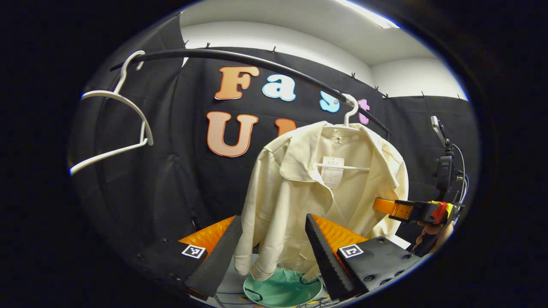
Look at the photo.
Does the camera see the black rail @ [239, 57] from a shorter distance than the paper tag @ [333, 172]? Return a boolean.
Answer:
true
hey which is further back, the cream shirt @ [299, 184] or point [245, 185]
Answer:
point [245, 185]
Assess if point [376, 151] is at a larger distance from the camera than point [257, 126]. Return a boolean.
Answer:
false
What's the camera's distance to point [277, 122]? No need to be exact.
Answer:
around 87cm
What's the distance from my viewpoint to point [317, 84]? No need to be exact.
Answer:
around 22cm
How far is the black rail @ [239, 57] from the cream shirt @ [299, 184]? No need to be exact.
Answer:
around 29cm
How far from the camera would you say point [318, 166] is? No need to be exact.
Answer:
around 31cm
Quick one: depth of point [184, 71]? No need to be exact.
Answer:
around 65cm
